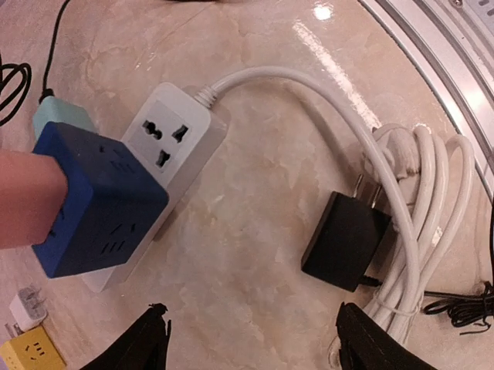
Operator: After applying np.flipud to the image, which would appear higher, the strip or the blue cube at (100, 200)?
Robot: the blue cube
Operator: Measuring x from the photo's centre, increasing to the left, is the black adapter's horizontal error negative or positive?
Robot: negative
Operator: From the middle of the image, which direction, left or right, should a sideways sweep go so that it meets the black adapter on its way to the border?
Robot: right
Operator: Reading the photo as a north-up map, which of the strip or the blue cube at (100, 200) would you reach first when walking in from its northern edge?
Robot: the strip
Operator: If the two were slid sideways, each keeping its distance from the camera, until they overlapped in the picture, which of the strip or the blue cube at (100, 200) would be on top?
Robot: the blue cube
